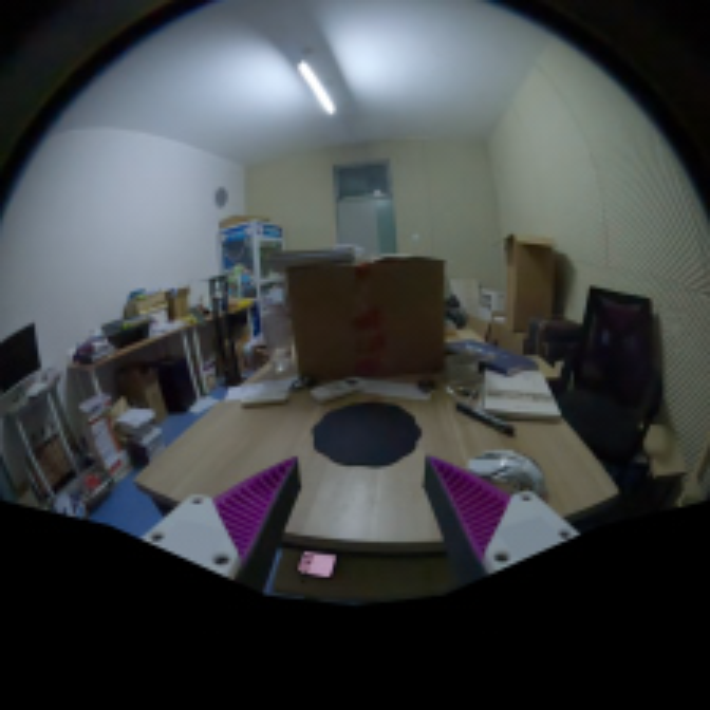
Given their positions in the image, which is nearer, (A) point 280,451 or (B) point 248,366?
(A) point 280,451

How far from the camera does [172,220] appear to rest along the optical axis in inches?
95.86

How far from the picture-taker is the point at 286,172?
3.696 m

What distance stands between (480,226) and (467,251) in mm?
446

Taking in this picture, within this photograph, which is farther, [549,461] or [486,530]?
[549,461]

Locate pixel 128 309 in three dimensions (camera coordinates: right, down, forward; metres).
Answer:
(-2.072, -0.413, 1.847)

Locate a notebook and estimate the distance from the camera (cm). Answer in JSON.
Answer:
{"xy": [518, 400], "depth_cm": 50.7}

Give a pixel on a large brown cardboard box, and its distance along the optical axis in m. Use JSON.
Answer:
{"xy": [366, 318], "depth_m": 0.720}

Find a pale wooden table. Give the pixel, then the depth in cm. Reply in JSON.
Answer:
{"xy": [239, 445], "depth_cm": 47.2}

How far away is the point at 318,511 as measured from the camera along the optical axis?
0.316m

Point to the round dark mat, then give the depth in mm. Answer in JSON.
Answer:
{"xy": [366, 432], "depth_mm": 494}

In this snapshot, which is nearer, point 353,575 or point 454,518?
point 454,518

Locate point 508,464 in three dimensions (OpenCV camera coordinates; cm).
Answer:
(20.5, 14.7, 30.9)

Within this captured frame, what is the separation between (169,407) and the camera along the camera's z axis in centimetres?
206.3

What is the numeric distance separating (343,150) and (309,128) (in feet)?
2.656

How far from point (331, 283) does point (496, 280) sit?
3677 mm

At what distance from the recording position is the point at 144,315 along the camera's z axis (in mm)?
1882

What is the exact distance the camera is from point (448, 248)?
11.817 feet

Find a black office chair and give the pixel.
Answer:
(613, 343)

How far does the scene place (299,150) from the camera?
3.477m

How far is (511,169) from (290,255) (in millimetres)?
3287

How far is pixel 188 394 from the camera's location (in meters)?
2.163
